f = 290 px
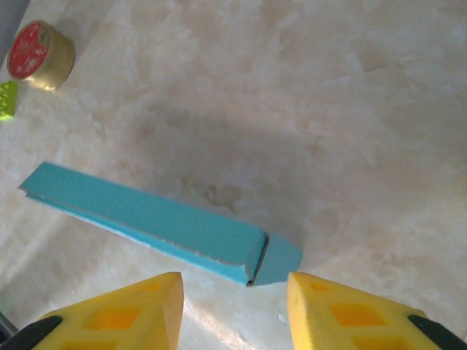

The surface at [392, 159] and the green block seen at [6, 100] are 57.6 centimeters apart.
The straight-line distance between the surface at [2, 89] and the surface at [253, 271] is 55.0 centimeters.
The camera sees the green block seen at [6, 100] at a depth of 47.5 centimeters.
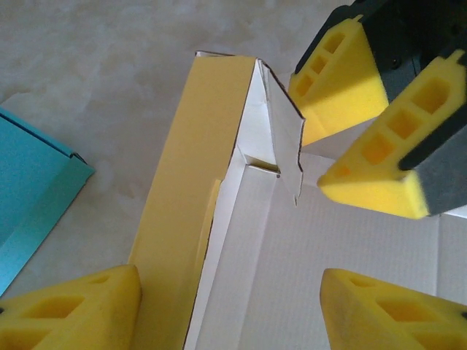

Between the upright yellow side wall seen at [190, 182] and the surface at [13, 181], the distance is 15.6 centimeters.
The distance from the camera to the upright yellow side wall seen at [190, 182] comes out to 10.4 centimeters.
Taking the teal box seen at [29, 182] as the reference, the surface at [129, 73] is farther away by 6.2 centimeters.
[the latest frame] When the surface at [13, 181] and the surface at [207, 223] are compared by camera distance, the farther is the surface at [13, 181].
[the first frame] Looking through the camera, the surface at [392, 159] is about 24.9 centimeters away.
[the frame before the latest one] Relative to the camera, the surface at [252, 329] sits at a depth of 26.8 centimeters.
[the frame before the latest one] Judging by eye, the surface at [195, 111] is 33.8 centimeters from the camera.
